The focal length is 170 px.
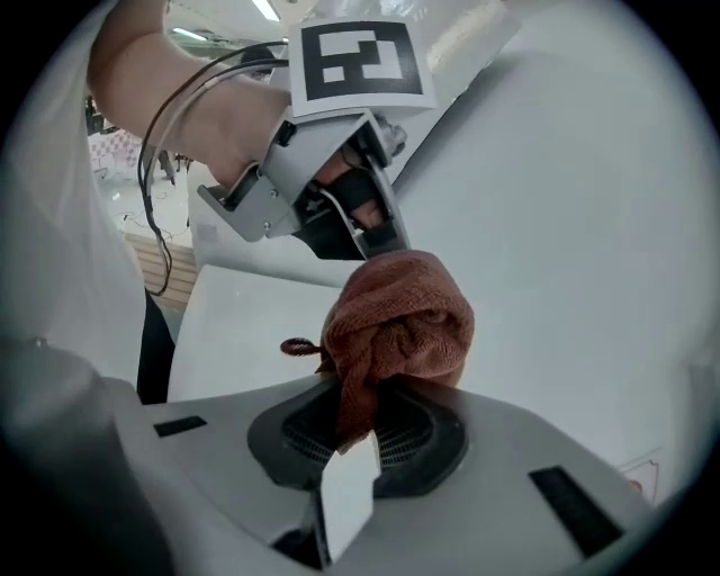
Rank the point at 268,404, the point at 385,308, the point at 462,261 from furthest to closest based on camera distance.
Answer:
1. the point at 462,261
2. the point at 385,308
3. the point at 268,404

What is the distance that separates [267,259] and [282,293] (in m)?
0.10

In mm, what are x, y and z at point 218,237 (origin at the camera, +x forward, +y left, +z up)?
(346, 353, 125)

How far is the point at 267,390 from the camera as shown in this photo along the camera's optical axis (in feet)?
0.22

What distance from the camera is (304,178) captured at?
7.0 cm

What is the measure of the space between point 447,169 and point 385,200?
36.6cm

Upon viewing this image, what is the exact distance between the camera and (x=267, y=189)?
8.8 cm

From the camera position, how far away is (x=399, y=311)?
3.20 inches

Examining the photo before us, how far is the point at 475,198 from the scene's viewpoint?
10.22 inches

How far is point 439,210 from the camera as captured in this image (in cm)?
32.9

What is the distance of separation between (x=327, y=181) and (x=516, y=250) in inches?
10.70

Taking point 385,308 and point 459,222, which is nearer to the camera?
point 385,308

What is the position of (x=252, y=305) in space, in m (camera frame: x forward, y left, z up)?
(0.371, 0.260, -0.043)

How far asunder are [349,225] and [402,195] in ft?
1.37

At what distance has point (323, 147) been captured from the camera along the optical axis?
2.42 inches

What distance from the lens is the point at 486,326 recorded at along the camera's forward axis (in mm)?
220

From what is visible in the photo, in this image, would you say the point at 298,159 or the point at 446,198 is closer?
the point at 298,159

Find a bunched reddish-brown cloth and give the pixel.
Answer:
(401, 321)
